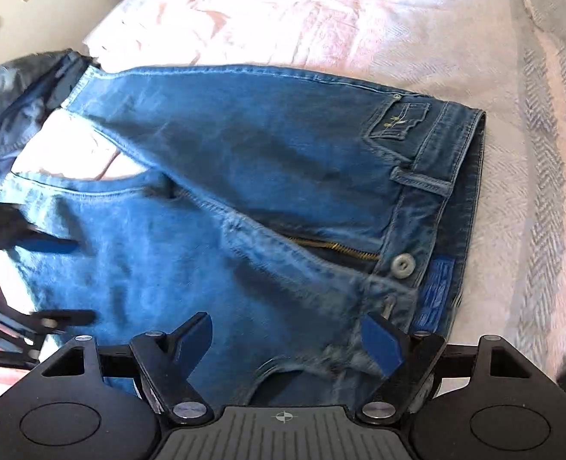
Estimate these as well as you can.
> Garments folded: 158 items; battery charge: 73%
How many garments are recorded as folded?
158 items
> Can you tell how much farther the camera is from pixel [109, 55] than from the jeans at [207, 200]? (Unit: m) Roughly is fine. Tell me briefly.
Something like 0.44 m.
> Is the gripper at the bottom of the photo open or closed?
The gripper is open.
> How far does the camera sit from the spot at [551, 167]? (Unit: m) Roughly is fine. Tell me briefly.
0.27 m.
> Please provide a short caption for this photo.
Gripper above crumpled denim on bedding
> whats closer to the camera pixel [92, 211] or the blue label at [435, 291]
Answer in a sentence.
The blue label at [435, 291] is nearer.
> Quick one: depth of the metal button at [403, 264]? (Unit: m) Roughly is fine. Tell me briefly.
Approximately 0.26 m.
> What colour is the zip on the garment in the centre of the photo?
The zip is a brassy gold colour.
